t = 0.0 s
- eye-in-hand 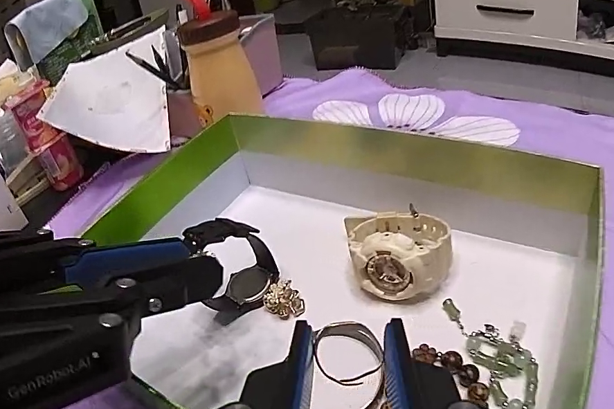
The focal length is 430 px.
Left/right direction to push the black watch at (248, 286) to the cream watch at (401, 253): right.
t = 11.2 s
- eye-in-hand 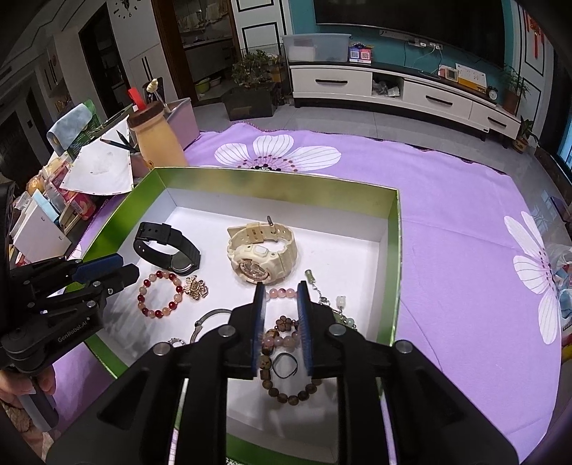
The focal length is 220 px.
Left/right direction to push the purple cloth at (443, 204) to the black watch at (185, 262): left.
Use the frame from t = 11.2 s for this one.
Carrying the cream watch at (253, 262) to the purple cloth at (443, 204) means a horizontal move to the right in the frame.
